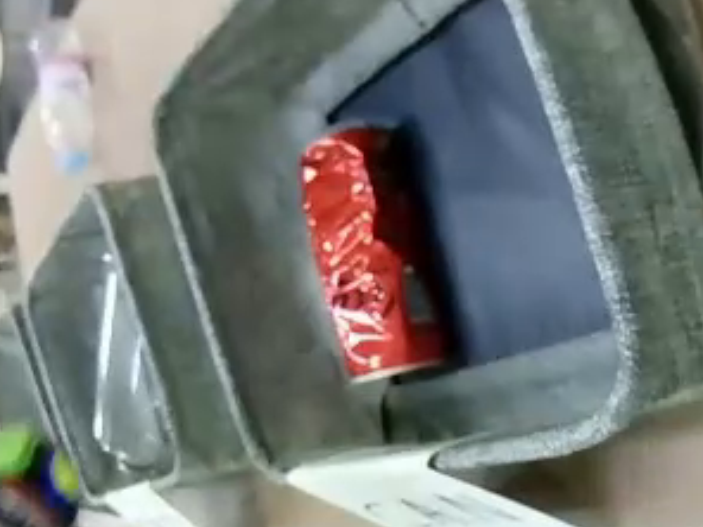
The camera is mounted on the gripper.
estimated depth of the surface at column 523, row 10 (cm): 24.7
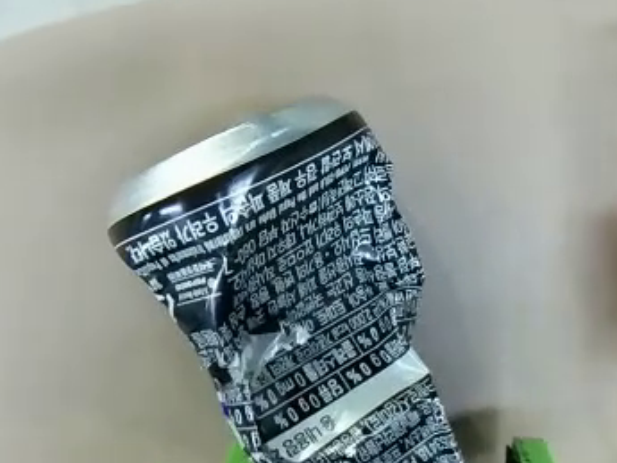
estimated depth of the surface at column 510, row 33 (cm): 14.7
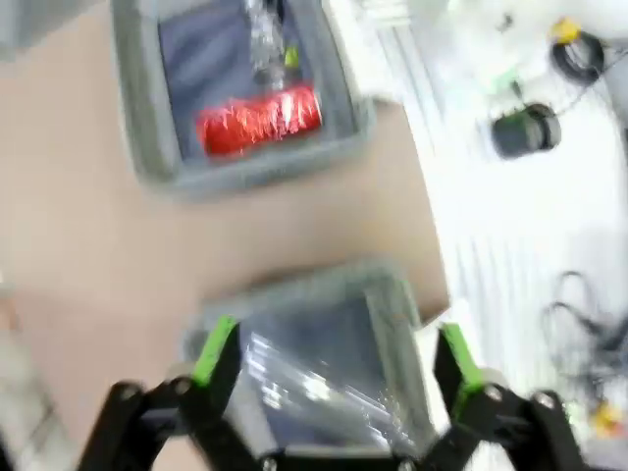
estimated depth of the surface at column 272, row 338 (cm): 40.4
